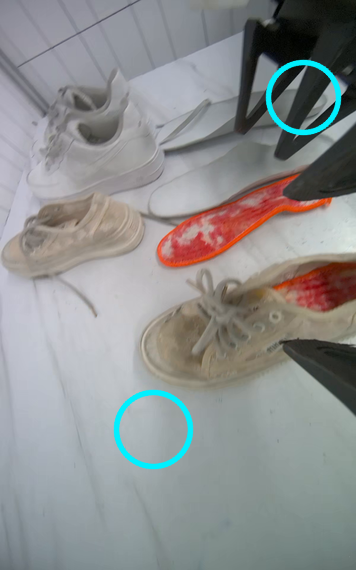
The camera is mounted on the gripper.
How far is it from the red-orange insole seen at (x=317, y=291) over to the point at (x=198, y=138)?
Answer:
Estimated: 30.8 cm.
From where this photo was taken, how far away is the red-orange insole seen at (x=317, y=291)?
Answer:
Somewhere near 19.7 cm.
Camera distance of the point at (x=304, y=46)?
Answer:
The depth is 17.8 cm.
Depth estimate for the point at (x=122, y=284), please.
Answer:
30.5 cm from the camera.
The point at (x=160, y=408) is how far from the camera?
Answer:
Its depth is about 23.2 cm.
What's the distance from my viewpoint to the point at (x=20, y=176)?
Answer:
The camera is 53.7 cm from the point at (x=20, y=176).
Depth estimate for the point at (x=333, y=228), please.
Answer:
Approximately 24.4 cm.
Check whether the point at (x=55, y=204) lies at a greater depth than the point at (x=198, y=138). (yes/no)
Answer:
No
